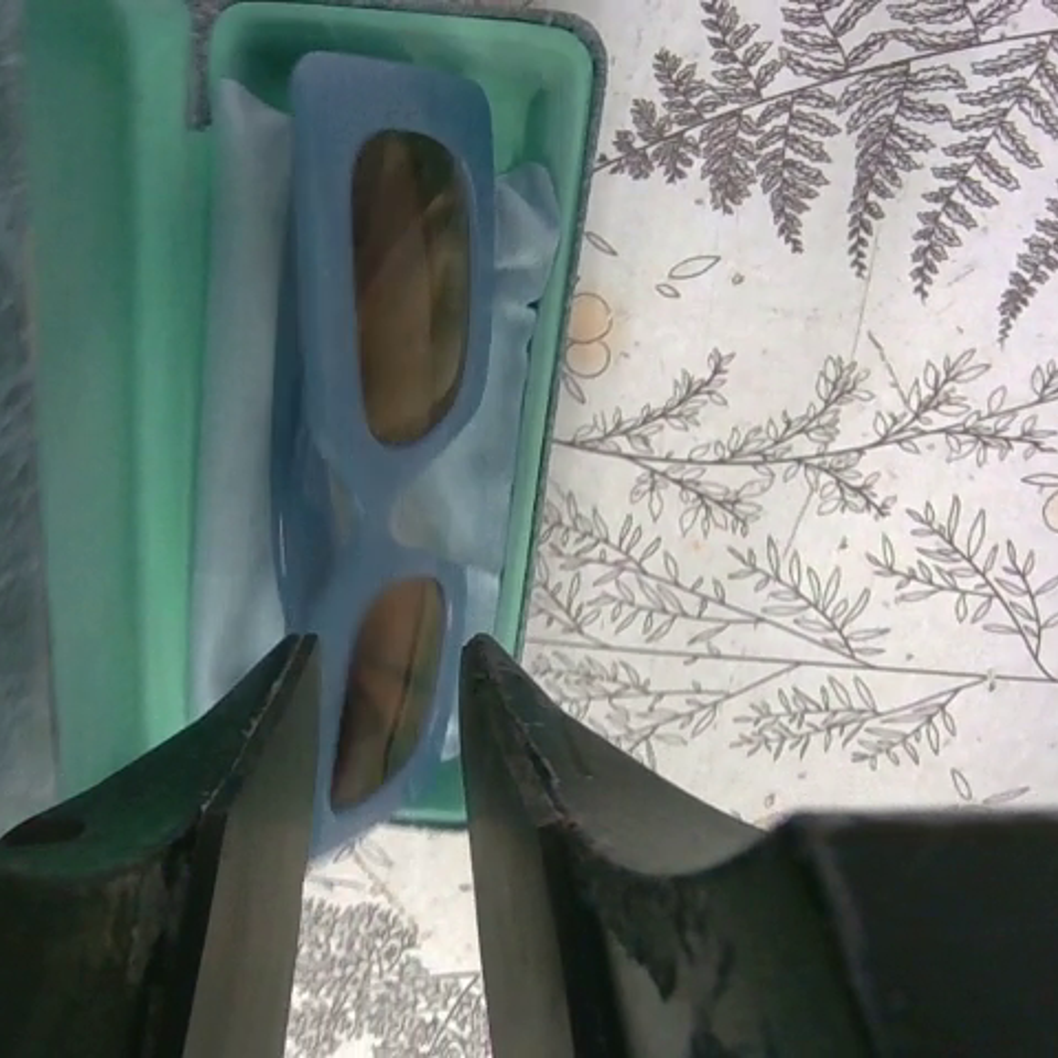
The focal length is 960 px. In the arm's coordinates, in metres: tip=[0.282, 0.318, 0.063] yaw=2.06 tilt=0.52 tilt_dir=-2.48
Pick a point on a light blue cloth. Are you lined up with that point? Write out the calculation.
Light blue cloth: pixel (457, 501)
Going straight down, the gripper lands at: (398, 606)
Error right in the image ≈ 0.009 m
Error up in the image ≈ 0.015 m
Image right, in the arm's axes = (cos(yaw), sin(yaw)) = (cos(2.06), sin(2.06)) = (-0.470, 0.883)
Image up, in the arm's axes = (-sin(yaw), cos(yaw)) = (-0.883, -0.470)
Move = error right * image right + error up * image up = 0.009 * (-0.470, 0.883) + 0.015 * (-0.883, -0.470) = (-0.017, 0.001) m
Goal = tip + move = (0.282, 0.318) + (-0.017, 0.001) = (0.265, 0.319) m
Length of the move = sqrt((-0.017)^2 + 0.001^2) = 0.017 m
Lined up (within 0.02 m)? 0.017 < 0.02, so yes
